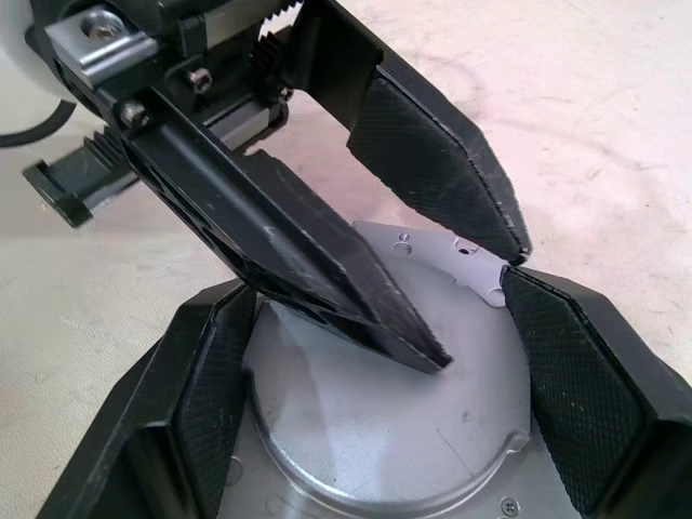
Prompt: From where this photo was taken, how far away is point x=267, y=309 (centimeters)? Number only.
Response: 9.9

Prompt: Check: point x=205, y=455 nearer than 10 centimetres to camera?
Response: yes

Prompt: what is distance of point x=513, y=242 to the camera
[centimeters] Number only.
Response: 9.2

